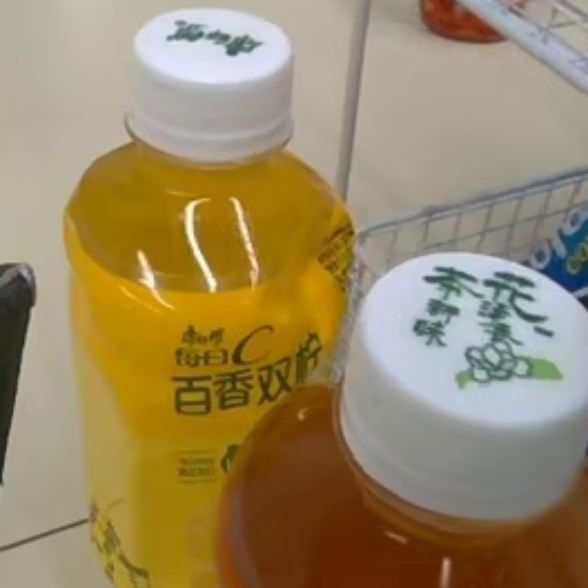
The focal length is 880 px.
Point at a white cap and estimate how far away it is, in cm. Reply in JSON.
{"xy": [475, 373], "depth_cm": 9.6}
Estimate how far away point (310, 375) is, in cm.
17.8
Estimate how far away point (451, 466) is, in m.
0.095
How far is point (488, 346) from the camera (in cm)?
9.9
